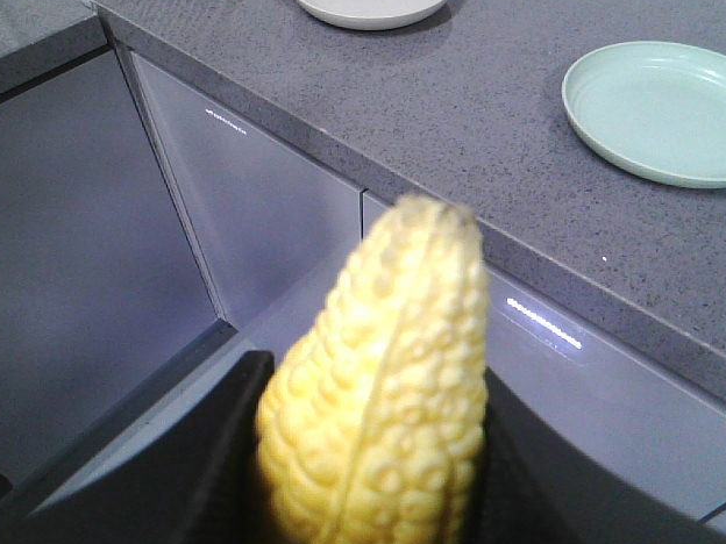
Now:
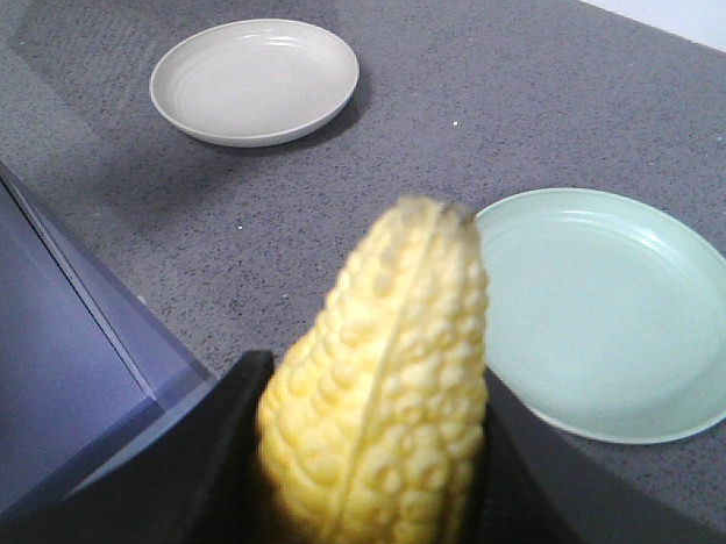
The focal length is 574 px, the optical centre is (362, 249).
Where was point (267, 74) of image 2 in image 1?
out of view
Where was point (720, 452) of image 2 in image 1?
out of view
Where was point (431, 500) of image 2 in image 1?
moved
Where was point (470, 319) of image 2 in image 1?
moved
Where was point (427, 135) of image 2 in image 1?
[520, 17]
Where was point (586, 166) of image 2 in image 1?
[651, 35]
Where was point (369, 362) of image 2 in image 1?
moved
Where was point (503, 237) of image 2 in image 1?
[600, 77]
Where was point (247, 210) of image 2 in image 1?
[389, 71]
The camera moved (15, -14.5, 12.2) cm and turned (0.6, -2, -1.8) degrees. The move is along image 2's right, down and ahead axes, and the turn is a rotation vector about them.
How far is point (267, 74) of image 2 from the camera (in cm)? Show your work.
In image 1: out of view, so can't triangulate
Depth by eye ≈ 58.7 cm
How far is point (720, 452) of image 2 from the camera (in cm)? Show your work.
In image 1: out of view, so can't triangulate
Depth by eye ≈ 33.5 cm
